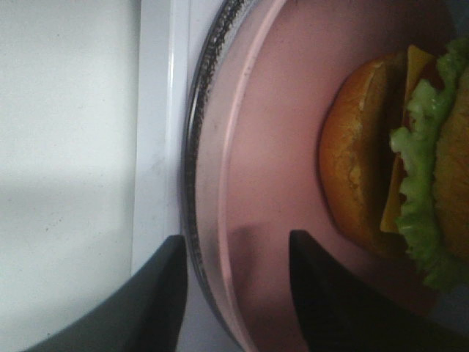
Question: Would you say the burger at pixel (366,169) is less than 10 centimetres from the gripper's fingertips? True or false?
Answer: True

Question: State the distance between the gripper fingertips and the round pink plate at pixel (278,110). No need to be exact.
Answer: 7 centimetres

